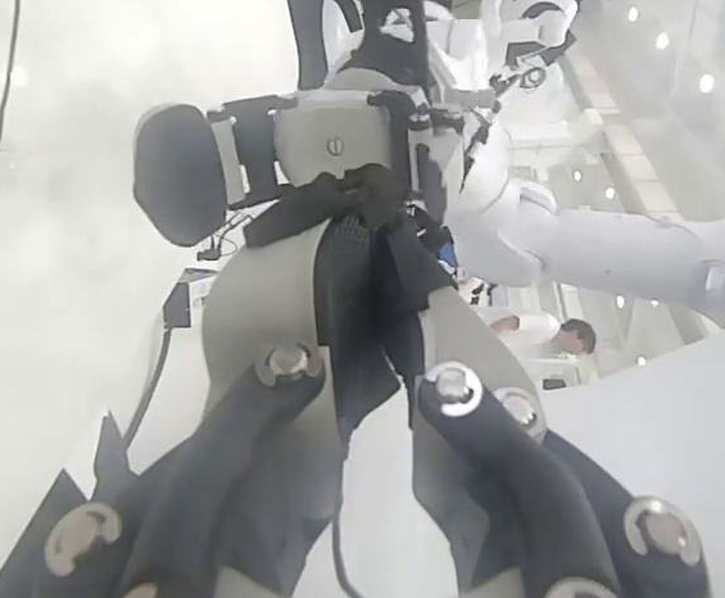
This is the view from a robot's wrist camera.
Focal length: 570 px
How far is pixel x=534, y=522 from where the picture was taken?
About 7.3 cm.
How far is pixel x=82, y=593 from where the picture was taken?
About 7.4 cm.
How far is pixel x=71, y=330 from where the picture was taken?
About 35.6 cm.
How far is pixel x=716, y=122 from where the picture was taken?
About 538.1 cm.
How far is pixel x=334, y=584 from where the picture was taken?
About 37.2 cm.
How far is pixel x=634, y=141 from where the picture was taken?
About 587.4 cm.
